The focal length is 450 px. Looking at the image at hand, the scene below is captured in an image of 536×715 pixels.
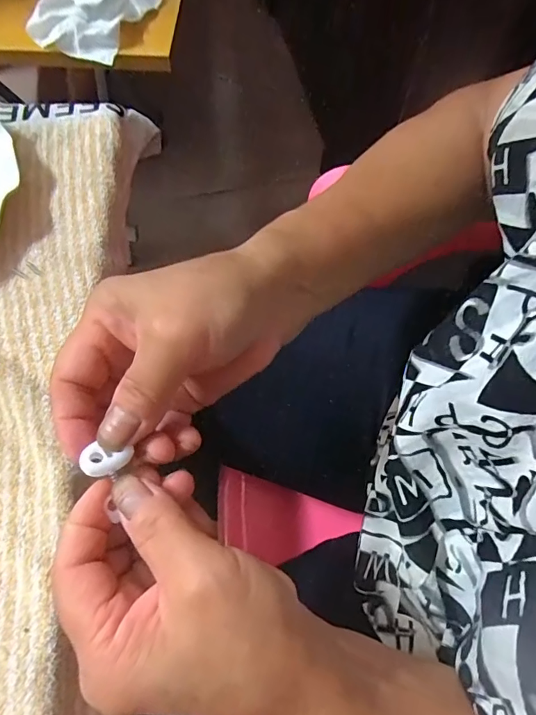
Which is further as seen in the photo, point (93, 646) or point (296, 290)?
point (296, 290)

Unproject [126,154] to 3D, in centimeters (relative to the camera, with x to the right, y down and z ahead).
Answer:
(-11.8, -16.9, 37.6)

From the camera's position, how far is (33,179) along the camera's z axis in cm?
34.0

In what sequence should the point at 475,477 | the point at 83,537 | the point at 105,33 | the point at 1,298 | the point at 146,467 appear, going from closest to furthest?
the point at 83,537 < the point at 146,467 < the point at 475,477 < the point at 1,298 < the point at 105,33

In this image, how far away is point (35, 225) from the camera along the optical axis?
1.066 ft

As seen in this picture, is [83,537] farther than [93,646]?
Yes

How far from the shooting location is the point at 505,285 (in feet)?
0.671

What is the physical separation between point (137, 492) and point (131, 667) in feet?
0.195

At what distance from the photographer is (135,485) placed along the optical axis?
18.2 centimetres

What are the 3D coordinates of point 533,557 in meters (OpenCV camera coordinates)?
(0.107, 0.081, 0.186)

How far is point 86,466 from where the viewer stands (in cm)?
18.2

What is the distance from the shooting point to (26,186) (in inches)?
13.17

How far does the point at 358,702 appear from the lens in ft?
0.564

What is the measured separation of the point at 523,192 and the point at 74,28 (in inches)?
16.08

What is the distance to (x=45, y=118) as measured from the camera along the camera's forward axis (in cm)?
37.2

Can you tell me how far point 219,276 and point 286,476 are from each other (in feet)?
0.911

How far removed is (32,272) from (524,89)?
0.307 metres

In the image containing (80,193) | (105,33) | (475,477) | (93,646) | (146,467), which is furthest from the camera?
(105,33)

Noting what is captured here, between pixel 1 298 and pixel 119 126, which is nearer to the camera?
pixel 1 298

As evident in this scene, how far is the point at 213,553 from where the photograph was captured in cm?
16.0

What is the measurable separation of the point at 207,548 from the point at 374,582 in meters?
0.177

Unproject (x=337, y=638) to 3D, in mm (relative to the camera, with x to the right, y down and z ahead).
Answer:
(29, 121, 192)

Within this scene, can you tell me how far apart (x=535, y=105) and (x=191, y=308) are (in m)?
0.189
